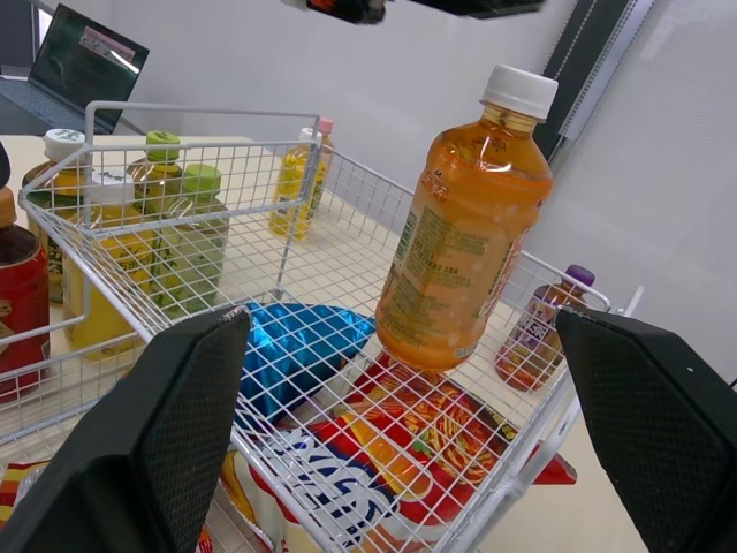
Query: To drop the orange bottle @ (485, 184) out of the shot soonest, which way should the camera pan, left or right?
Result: left
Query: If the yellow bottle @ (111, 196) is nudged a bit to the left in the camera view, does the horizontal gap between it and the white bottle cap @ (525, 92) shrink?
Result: no
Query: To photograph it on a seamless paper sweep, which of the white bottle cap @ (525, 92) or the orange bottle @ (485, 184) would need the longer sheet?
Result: the orange bottle
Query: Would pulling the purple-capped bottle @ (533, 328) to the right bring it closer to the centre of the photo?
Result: no
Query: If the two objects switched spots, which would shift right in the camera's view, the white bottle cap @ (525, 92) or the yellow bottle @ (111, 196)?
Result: the yellow bottle
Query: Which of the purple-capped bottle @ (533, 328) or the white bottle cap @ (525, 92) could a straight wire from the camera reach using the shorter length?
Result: the white bottle cap
